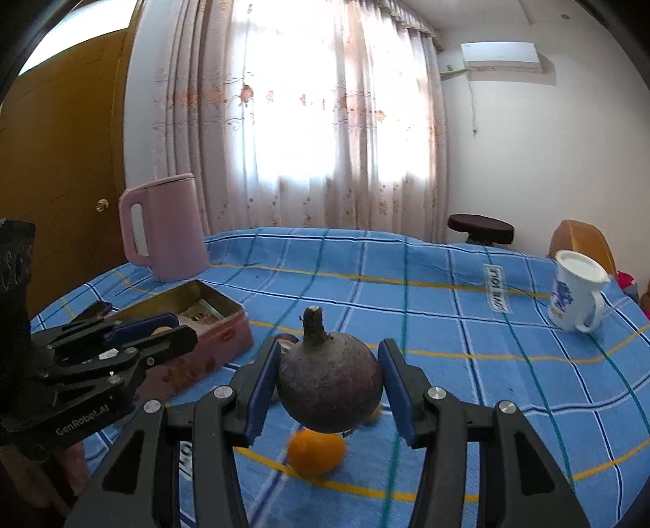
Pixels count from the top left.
The point at 320,439 has a depth from the camera of 138mm.
The point at 436,126 has a depth from the camera of 1861mm.
The point at 466,317 has a depth from the camera of 300mm.
The point at 297,122 has a depth from the camera of 1140mm.
The point at 362,163 has a depth from the camera of 1468mm.
The point at 469,296 has a depth from the camera of 341mm.
The range from the camera to the point at 434,366 is 227mm.
